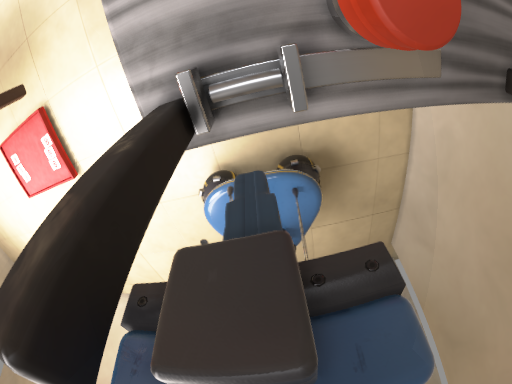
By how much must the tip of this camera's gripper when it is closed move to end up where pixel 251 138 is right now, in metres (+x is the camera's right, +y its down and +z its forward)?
(-0.021, -0.267, 0.985)

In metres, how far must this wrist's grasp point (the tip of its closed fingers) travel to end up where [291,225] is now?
1.00

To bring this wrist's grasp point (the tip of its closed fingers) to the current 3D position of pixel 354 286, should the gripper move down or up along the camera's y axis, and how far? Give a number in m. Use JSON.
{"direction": "down", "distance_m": 0.029}

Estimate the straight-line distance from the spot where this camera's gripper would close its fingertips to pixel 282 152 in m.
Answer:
1.06

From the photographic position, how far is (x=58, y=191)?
1304 millimetres

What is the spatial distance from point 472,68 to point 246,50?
352 mm

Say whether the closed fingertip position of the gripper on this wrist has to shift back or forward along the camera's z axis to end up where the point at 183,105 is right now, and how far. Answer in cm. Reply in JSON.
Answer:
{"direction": "forward", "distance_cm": 8.4}

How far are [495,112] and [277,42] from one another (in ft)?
2.81

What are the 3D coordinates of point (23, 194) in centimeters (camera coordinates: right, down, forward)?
(-206.0, 2.2, 131.0)

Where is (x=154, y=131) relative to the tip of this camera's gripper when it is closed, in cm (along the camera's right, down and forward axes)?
(-8.1, -4.7, 1.4)

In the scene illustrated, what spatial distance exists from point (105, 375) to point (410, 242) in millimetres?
2821

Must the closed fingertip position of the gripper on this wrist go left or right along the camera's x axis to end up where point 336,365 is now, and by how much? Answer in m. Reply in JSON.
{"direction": "right", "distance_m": 0.021}

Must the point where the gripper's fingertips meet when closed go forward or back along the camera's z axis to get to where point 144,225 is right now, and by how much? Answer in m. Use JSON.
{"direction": "back", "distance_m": 0.023}

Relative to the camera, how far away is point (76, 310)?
0.07 meters

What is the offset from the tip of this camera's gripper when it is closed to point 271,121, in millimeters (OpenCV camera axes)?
(21, -86, 122)

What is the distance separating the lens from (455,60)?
209 mm

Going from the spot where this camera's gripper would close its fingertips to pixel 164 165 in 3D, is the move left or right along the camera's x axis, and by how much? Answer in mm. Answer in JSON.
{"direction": "left", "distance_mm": 73}

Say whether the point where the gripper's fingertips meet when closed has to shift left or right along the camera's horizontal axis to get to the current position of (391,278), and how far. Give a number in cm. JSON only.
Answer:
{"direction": "right", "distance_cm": 4.2}

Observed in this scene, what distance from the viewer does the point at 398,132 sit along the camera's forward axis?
111.3 cm

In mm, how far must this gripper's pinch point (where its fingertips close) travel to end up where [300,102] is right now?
126
